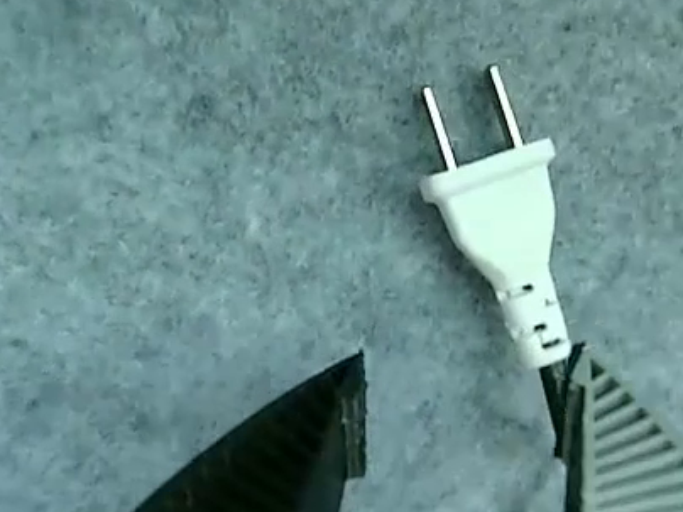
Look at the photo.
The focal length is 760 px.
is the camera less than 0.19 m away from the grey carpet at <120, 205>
Yes.

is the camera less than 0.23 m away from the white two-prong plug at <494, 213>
Yes.

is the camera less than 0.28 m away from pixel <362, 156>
Yes.

